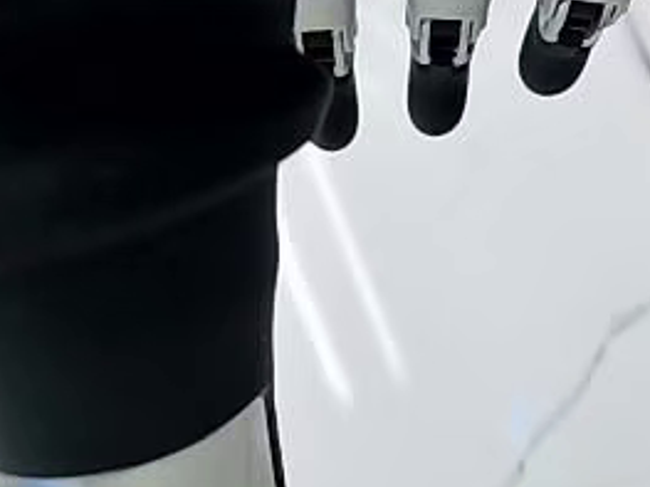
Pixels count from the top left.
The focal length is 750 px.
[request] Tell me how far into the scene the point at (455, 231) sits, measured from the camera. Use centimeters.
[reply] 80.3 centimeters.
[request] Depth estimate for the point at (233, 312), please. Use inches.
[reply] 2.4 inches.
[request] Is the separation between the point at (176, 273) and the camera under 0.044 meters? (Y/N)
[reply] N.
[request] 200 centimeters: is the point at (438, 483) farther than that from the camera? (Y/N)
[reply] N.
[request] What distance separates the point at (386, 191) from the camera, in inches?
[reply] 32.8 inches.
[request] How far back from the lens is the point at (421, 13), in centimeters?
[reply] 16.8 centimeters.
